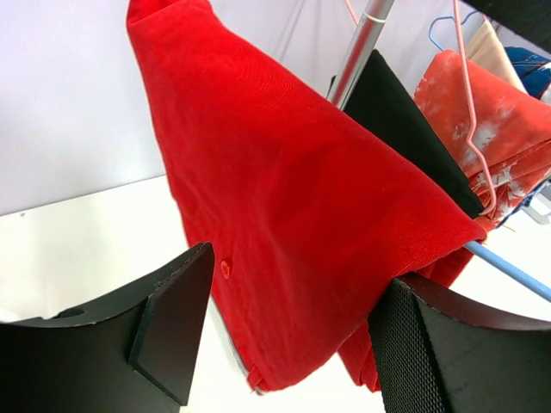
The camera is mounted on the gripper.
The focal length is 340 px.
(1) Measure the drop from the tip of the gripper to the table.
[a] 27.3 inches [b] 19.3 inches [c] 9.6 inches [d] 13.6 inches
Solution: [d] 13.6 inches
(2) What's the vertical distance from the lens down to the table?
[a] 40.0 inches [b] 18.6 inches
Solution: [b] 18.6 inches
